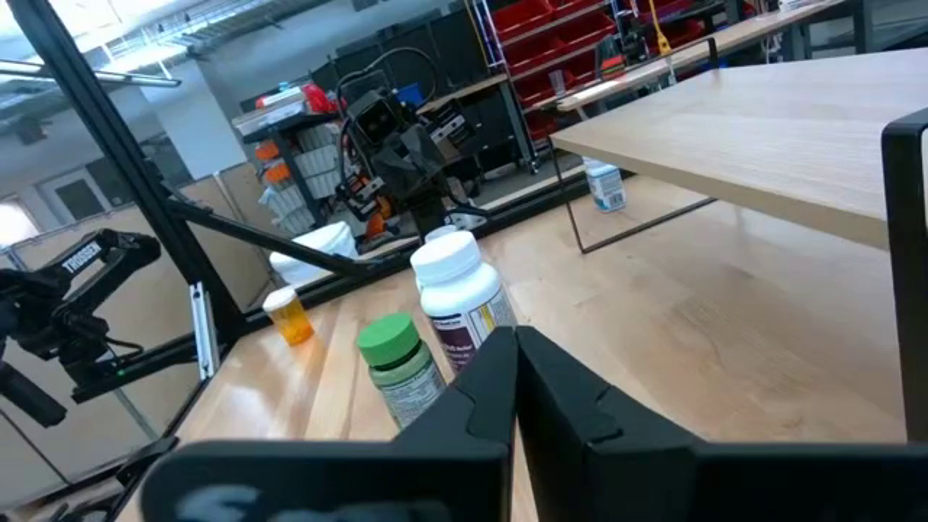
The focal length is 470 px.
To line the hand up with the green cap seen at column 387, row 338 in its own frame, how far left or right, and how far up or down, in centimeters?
left 6.6 centimeters, down 11.0 centimeters
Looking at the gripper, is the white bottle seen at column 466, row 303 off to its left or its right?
left
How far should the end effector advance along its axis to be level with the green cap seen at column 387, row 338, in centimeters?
19.6 centimeters
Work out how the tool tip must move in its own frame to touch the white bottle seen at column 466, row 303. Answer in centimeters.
left 1.1 centimeters, down 8.2 centimeters, forward 19.4 centimeters
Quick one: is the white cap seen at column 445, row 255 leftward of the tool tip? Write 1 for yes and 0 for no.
1
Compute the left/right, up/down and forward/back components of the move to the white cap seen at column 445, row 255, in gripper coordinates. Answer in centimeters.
left 2.5 centimeters, down 5.3 centimeters, forward 20.8 centimeters
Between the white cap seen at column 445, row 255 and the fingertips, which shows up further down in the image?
the fingertips
